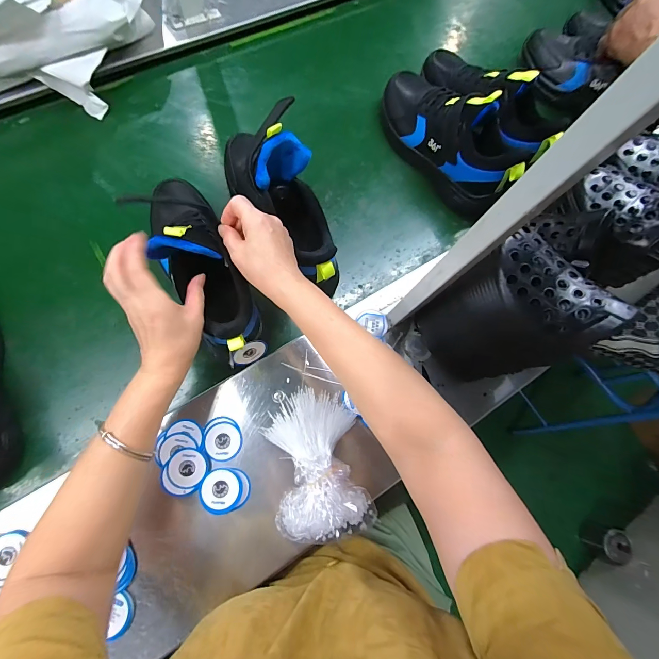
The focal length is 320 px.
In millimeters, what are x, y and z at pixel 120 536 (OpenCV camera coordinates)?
(-206, 204, 303)

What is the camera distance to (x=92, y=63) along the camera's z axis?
1.663ft

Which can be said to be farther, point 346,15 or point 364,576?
point 346,15

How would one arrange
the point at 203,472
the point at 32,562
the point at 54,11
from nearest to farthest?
the point at 32,562 < the point at 203,472 < the point at 54,11

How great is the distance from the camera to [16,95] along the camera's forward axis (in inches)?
20.23

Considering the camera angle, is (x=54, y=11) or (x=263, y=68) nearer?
(x=54, y=11)

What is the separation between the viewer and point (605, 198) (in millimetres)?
387

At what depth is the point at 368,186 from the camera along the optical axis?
578mm

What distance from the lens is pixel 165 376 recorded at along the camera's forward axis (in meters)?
0.330

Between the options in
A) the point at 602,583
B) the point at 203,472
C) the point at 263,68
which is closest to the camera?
the point at 203,472

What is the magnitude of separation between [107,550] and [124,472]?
6.9cm

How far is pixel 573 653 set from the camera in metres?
0.157

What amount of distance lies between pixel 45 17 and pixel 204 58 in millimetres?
237

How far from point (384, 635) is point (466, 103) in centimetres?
63.8

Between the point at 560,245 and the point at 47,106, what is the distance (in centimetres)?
81.4

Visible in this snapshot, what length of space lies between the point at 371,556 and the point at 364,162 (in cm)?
63.5

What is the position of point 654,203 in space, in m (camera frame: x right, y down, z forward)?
(0.357, -0.138, 0.367)

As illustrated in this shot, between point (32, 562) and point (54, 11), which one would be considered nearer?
point (32, 562)

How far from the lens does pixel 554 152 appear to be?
184 mm

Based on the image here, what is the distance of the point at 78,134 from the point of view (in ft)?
1.743

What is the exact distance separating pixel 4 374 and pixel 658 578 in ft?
6.112

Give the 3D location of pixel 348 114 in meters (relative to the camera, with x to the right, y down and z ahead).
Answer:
(0.035, -0.411, 0.617)

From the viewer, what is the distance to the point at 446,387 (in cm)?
47.0
